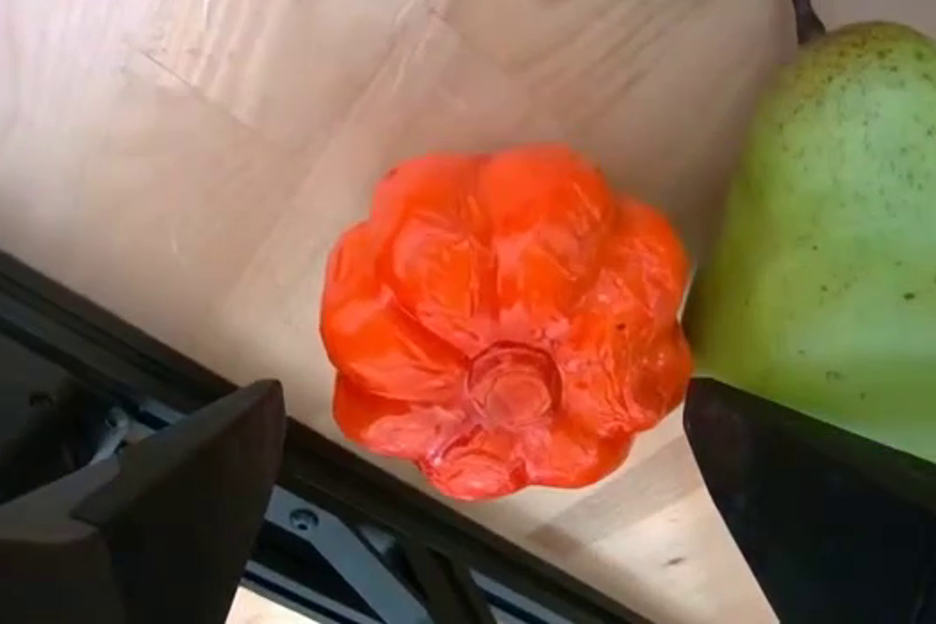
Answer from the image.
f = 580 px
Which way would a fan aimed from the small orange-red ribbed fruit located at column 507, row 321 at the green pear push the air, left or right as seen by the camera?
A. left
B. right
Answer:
B. right
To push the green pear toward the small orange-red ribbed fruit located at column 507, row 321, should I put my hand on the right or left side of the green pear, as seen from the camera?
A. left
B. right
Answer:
B. right
